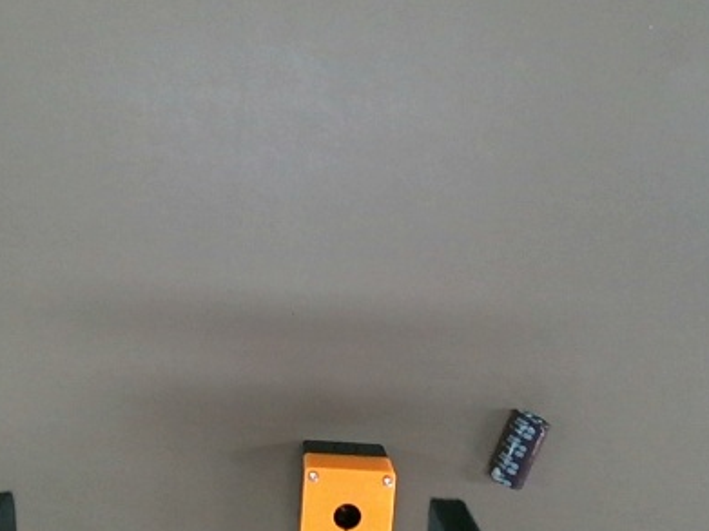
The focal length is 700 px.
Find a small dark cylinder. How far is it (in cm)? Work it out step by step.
Position in the image: (519, 446)
Endpoints: (501, 484), (532, 413)
Size in pixels = sqrt((532 - 501)**2 + (484 - 413)**2) = 77 px
Actual size ~ 6.6 cm
Depth = focal length * actual size / size in pixels = 700 * 6.6 / 77 = 60.0 cm
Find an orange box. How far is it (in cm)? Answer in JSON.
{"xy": [349, 506], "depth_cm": 56.9}
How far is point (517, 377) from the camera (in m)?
0.605
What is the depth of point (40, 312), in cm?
60.2
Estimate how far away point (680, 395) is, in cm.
60.5
